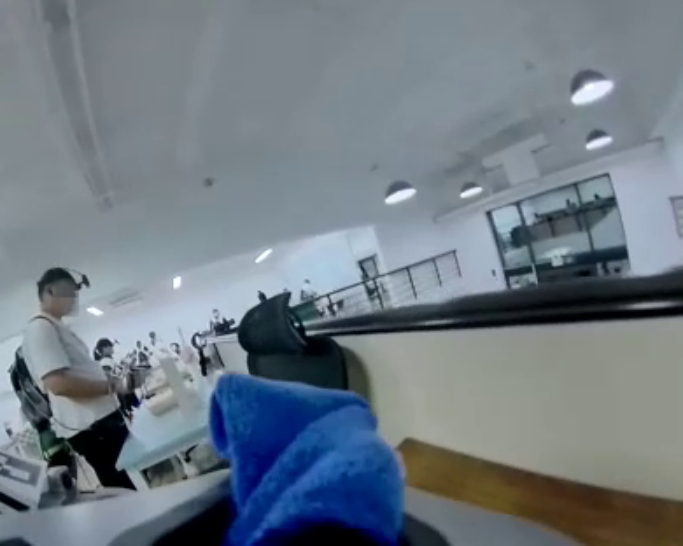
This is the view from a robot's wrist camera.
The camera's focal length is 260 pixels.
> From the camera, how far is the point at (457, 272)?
6.66 m.
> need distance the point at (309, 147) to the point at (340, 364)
3.92 m.
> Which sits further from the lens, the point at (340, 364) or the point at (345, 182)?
The point at (345, 182).
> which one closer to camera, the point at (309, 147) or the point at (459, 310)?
The point at (459, 310).
